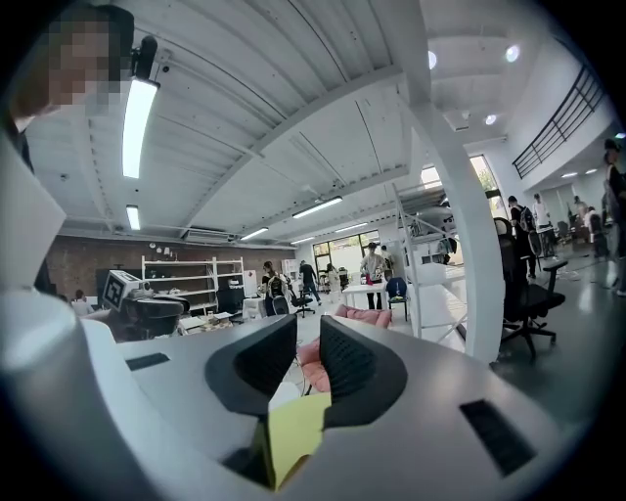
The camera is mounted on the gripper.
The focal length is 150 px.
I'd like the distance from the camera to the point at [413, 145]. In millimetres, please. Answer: The point at [413, 145] sits about 1481 millimetres away.
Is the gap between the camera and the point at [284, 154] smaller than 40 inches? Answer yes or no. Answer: no
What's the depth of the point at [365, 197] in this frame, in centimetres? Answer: Somewhere near 368.2 centimetres.
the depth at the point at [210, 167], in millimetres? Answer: The point at [210, 167] sits about 1821 millimetres away.
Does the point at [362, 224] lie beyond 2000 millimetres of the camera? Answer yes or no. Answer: yes
